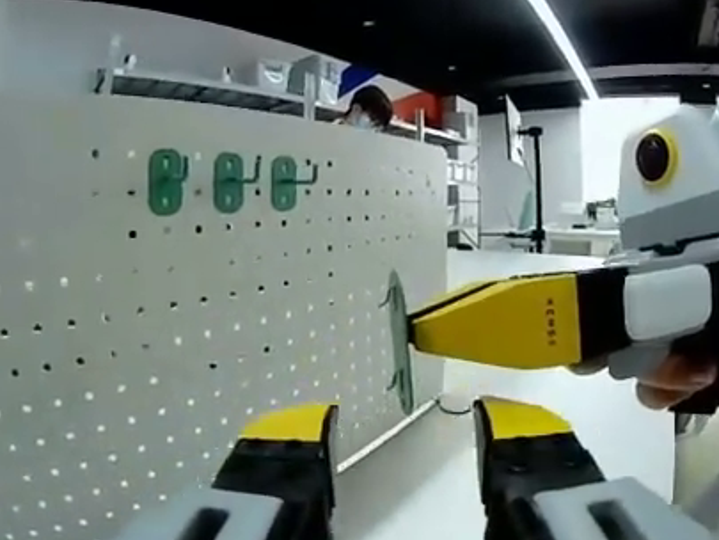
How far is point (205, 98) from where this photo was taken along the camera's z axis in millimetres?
2299

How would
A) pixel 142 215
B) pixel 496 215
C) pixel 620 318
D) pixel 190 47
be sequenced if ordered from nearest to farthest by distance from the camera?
pixel 620 318, pixel 142 215, pixel 190 47, pixel 496 215

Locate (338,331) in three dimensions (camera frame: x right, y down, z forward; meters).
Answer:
(-0.022, 0.061, 0.371)

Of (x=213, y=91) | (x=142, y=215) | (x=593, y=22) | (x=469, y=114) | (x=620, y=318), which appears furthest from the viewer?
(x=469, y=114)

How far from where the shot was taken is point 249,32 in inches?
105.65

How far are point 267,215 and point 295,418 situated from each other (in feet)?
0.711

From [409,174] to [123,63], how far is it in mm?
2145

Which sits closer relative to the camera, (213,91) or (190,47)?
(213,91)

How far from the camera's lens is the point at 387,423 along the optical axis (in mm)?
453

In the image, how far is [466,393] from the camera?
0.557 m

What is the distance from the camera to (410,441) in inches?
17.62

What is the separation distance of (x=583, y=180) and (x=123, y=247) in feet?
18.619

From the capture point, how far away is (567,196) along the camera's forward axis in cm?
477.2

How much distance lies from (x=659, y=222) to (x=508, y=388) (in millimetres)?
490

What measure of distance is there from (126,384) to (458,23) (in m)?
3.884

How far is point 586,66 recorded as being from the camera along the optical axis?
362.8 centimetres

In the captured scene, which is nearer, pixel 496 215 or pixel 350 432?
pixel 350 432

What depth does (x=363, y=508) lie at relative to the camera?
33.0 centimetres

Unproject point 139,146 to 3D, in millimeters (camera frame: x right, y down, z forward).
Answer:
(-148, -75, 207)

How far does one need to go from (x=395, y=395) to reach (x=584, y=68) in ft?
15.086

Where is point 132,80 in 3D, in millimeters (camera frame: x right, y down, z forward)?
(-1384, -1045, 1712)

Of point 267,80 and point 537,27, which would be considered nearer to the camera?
point 267,80

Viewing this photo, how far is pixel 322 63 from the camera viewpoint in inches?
106.33
